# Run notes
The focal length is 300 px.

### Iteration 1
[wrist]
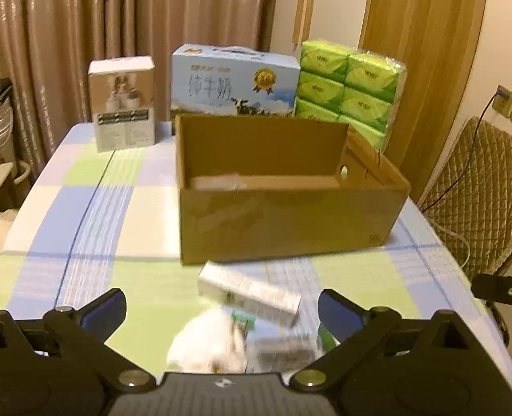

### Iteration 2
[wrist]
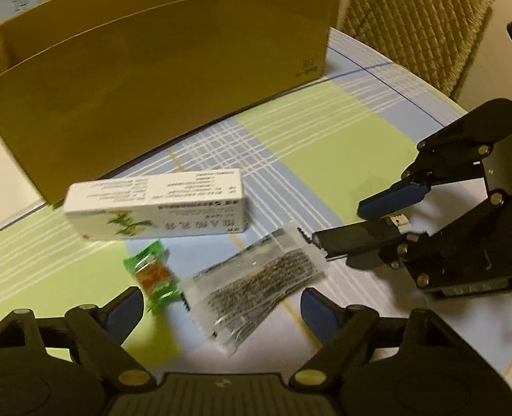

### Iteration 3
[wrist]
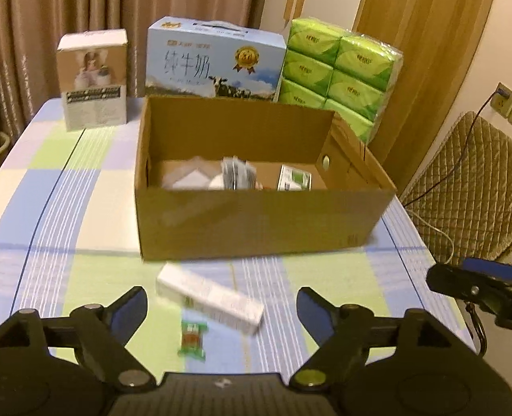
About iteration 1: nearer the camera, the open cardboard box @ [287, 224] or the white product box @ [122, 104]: open cardboard box
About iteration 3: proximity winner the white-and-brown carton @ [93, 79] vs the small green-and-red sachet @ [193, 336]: small green-and-red sachet
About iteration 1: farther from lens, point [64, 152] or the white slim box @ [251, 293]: point [64, 152]
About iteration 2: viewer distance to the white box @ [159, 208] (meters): 0.19
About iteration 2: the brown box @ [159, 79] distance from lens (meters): 0.21
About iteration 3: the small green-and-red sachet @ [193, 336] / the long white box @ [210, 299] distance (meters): 0.05
